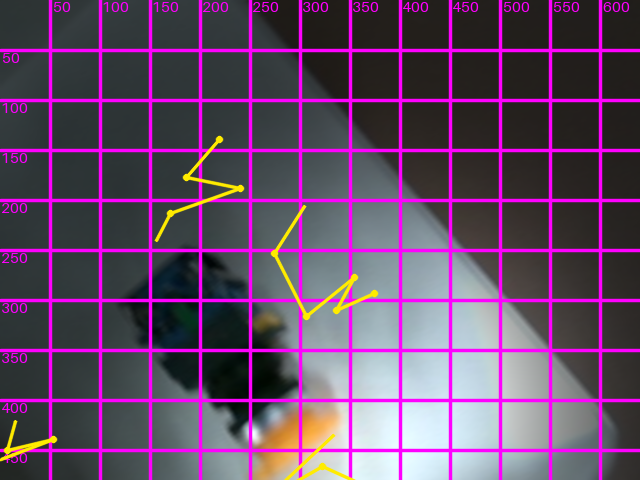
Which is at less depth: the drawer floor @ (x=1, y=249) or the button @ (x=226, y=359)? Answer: the button
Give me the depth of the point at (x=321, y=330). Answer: 10.8 inches
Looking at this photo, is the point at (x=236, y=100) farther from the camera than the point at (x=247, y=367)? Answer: yes
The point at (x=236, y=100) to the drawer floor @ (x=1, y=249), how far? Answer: 4.5 inches
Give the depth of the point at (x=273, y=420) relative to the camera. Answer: 9.5 inches
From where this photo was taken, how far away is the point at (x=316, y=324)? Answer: 10.8 inches
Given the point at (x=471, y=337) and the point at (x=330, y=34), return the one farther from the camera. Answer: the point at (x=330, y=34)
